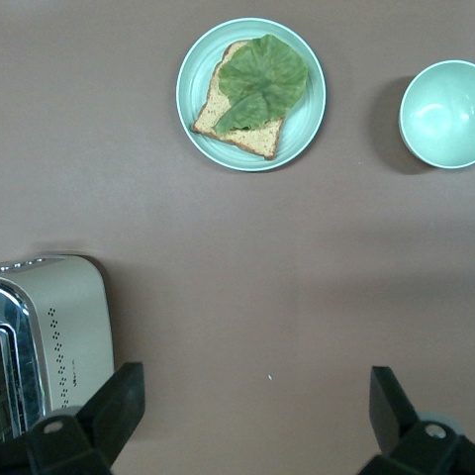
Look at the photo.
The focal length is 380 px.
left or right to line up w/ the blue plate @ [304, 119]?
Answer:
Right.
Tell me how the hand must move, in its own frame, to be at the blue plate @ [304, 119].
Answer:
Right: 40 mm, up: 197 mm, forward: 377 mm.
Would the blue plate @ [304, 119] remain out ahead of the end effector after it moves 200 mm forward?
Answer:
Yep.
